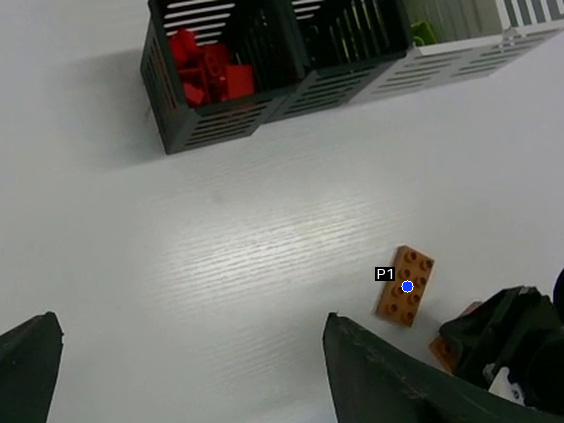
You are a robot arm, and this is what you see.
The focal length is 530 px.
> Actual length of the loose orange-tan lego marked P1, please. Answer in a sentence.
Based on the photo, the length of the loose orange-tan lego marked P1 is estimated at 0.065 metres.
